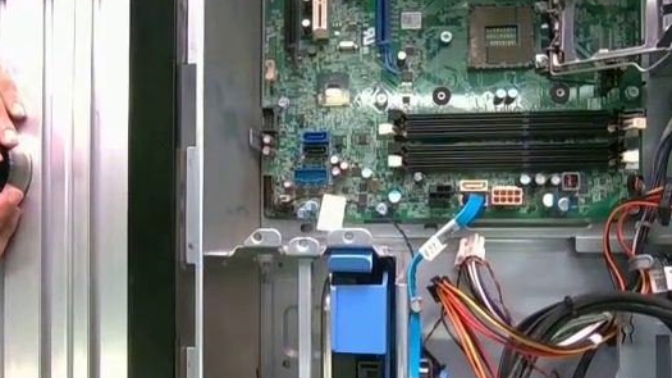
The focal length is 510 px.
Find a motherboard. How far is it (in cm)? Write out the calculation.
Position in the image: (416, 96)
Opposite edges: (263, 73), (640, 73)
Span in pixels = 640 - 263 = 377 px
Physical span ≈ 24.6 cm
Depth = focal length * physical span / span in pixels = 510 * 24.6 / 377 = 33.3 cm
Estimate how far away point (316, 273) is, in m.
0.213
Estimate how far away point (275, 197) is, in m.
0.346
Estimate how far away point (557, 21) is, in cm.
32.2
